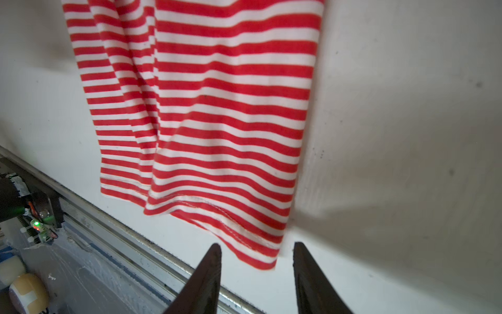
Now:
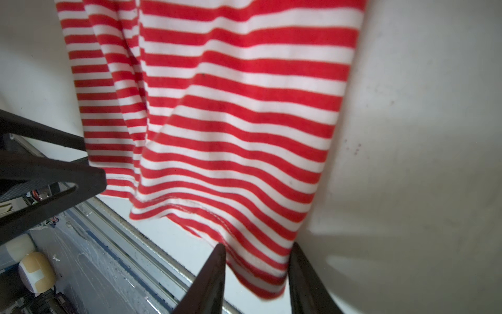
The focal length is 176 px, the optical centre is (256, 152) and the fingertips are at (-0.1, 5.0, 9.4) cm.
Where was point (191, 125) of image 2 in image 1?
[196, 134]
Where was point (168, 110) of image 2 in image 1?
[177, 123]
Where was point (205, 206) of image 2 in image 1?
[207, 200]
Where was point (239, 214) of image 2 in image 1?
[237, 202]
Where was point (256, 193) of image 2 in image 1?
[251, 184]
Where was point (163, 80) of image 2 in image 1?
[172, 100]
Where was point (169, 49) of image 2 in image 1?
[177, 77]
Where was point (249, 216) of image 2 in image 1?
[246, 203]
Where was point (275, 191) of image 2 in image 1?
[265, 181]
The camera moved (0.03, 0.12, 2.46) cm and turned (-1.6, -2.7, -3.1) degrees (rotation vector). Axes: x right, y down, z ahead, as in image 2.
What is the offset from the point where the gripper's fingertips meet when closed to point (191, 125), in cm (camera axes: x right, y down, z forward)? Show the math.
In image 1: (196, 134)
Lens distortion: small
Corrected for the turn = (196, 134) rotated by (1.6, 2.7, 3.1) degrees = (206, 126)
Shift in x = 206 - 191 = 15 px
Pixels from centre = 206 - 256 = -50 px
Depth = (focal length * move right - pixels from centre * move ahead) / shift = (176 * 0.03 - (-50) * 2.46) / 15 = (5.28 - (-123)) / 15 = 128.28 / 15 = 8.6 cm
Right of the camera = (x - centre x) * depth / focal length = (191 - 256) * 8.6 / 176 = -3.2 cm
Down from the camera = (y - centre y) * depth / focal length = (125 - 152) * 8.6 / 176 = -1.3 cm
From the fingertips = (right, down, depth) - fingertips = (-3.2, -1.3, 8.6) - (-0.1, 5.0, 9.4) = (-3.1, -6.3, -0.8) cm
Would closing now pinch that exact spot? no
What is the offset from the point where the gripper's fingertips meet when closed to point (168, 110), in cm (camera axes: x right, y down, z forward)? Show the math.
In image 1: (177, 123)
Lens distortion: small
Corrected for the turn = (177, 123) rotated by (1.6, 2.7, 3.1) degrees = (188, 115)
Shift in x = 188 - 168 = 20 px
Pixels from centre = 188 - 256 = -68 px
Depth = (focal length * move right - pixels from centre * move ahead) / shift = (176 * 0.03 - (-68) * 2.46) / 20 = (5.28 - (-167.28)) / 20 = 172.56 / 20 = 8.6 cm
Right of the camera ~ -4.3 cm
Down from the camera ~ -1.9 cm
From the fingertips = (right, down, depth) - fingertips = (-4.3, -1.9, 8.6) - (-0.1, 5.0, 9.4) = (-4.2, -6.9, -0.8) cm
Would closing now pinch that exact spot? no
